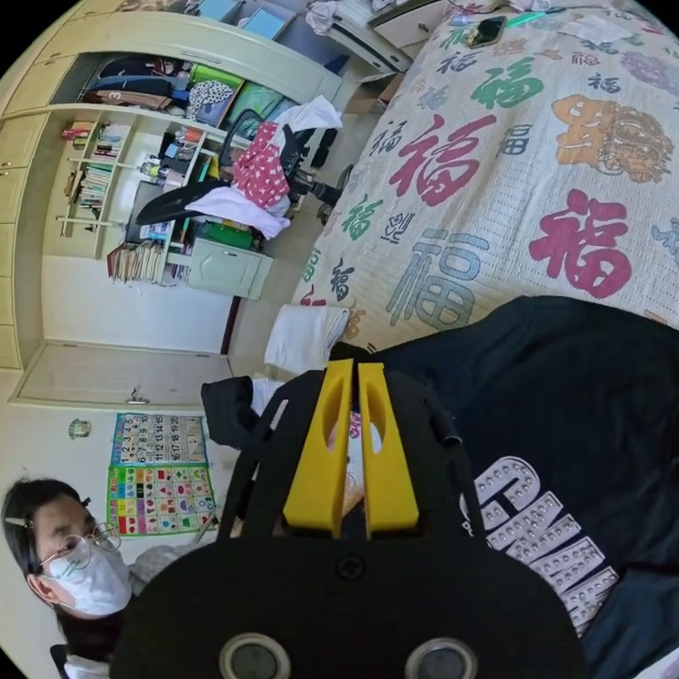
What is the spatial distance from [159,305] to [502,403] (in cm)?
280.2

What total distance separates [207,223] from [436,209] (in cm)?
208.6

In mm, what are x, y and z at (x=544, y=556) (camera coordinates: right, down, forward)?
(208, 214, 144)

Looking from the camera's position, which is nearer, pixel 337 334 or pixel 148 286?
pixel 337 334

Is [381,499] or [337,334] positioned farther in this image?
[337,334]

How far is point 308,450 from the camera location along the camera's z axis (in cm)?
7.4

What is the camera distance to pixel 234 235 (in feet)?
6.439

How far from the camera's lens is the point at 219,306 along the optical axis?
2530 mm

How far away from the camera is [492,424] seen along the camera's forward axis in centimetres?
23.2

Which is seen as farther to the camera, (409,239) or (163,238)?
(163,238)

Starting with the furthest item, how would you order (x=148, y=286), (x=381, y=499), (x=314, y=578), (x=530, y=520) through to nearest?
(x=148, y=286), (x=530, y=520), (x=381, y=499), (x=314, y=578)

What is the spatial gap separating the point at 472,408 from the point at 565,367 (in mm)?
110

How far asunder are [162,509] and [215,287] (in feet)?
5.335

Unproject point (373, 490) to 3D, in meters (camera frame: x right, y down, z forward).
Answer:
(0.009, 0.040, 0.061)

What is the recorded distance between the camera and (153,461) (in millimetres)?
1271

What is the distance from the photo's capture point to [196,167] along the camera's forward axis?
1.468 metres

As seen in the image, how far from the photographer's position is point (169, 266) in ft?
5.802

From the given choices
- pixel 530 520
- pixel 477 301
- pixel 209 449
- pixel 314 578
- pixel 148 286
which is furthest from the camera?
pixel 148 286

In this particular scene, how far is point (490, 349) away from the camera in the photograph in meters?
0.231

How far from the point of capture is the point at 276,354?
0.578 meters

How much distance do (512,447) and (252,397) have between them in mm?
459

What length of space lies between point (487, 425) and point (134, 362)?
108.76 inches

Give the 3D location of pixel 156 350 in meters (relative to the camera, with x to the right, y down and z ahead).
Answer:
(-1.933, 0.063, 2.335)
